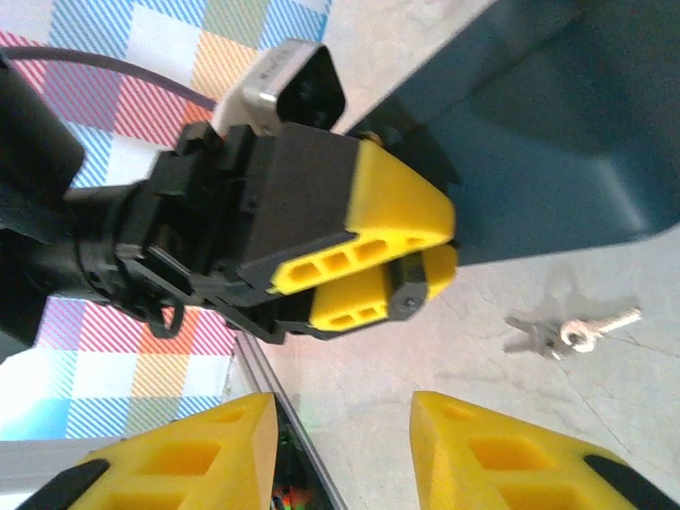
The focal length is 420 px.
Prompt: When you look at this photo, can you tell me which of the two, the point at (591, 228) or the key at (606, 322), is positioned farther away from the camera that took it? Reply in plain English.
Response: Out of the point at (591, 228) and the key at (606, 322), the one further from the camera is the key at (606, 322).

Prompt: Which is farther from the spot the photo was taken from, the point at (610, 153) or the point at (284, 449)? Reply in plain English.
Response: Of the point at (610, 153) and the point at (284, 449), the camera is farther from the point at (284, 449).

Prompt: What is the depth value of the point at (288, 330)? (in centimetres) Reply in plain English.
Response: The point at (288, 330) lies at roughly 17.5 cm from the camera.

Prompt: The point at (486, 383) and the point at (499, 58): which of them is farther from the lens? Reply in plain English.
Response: Seen from the camera, of the point at (486, 383) and the point at (499, 58) the further one is the point at (486, 383).

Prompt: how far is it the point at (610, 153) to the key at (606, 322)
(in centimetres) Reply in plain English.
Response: Between the point at (610, 153) and the key at (606, 322), the distance is 14.0 cm.

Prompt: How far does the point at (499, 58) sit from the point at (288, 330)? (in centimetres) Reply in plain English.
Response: From the point at (288, 330) to the point at (499, 58) it is 12.4 cm.

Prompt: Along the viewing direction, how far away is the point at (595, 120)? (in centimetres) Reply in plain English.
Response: From the look of it, the point at (595, 120) is 10.2 cm from the camera.

